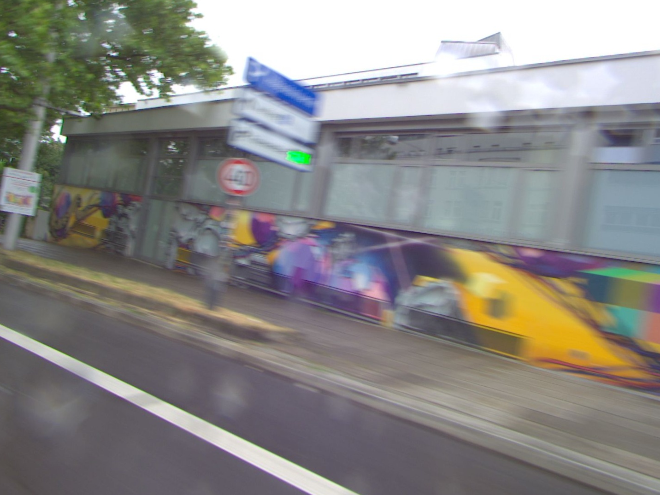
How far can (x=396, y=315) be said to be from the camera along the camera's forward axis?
10.5 metres

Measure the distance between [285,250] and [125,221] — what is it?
32.2 feet

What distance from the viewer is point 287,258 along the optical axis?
13.0 m

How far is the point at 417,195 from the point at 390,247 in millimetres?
1340

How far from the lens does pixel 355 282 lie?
11365 millimetres

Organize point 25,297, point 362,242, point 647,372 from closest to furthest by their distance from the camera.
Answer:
point 647,372
point 25,297
point 362,242

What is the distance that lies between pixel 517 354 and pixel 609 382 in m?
1.56

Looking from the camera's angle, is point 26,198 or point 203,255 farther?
point 203,255

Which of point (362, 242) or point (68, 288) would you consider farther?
point (362, 242)

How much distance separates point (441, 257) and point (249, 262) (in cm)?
630

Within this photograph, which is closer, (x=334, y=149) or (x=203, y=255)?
(x=334, y=149)

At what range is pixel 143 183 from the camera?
18.9 m

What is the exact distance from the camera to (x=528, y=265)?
884 centimetres

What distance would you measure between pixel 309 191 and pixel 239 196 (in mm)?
5841

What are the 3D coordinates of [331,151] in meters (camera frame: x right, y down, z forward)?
(0.04, -2.55, 12.64)

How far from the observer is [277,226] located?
527 inches

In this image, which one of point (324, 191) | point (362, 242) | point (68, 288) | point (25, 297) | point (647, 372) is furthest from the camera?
point (324, 191)

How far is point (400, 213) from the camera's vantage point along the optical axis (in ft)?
36.5

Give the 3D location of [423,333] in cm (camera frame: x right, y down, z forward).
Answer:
(206, 183, 1002)

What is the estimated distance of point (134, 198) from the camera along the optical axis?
751 inches

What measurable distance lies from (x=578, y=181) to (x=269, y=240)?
26.9 feet

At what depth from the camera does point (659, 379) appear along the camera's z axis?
7.33 meters

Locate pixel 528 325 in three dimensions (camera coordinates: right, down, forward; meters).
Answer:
(3.79, 1.43, 8.71)
